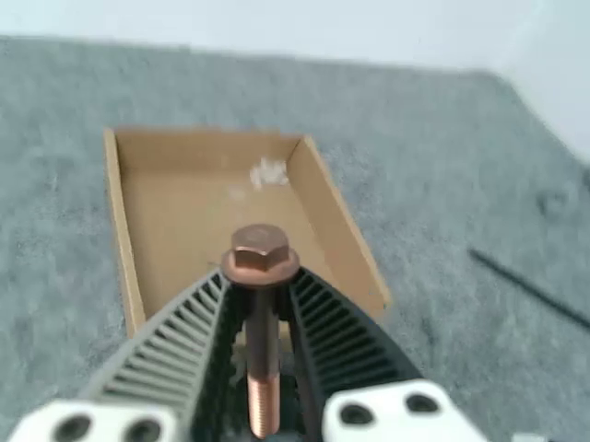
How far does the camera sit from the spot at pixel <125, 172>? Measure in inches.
About 11.8 in
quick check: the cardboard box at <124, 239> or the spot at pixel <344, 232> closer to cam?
The cardboard box at <124, 239>
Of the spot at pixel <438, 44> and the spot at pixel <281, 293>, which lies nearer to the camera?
The spot at pixel <281, 293>
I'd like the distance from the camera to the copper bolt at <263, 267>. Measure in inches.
About 4.3 in
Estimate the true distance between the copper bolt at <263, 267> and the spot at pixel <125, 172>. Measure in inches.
About 8.9 in
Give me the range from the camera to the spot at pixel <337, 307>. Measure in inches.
About 4.1 in
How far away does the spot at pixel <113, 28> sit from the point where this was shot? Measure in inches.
About 15.4 in
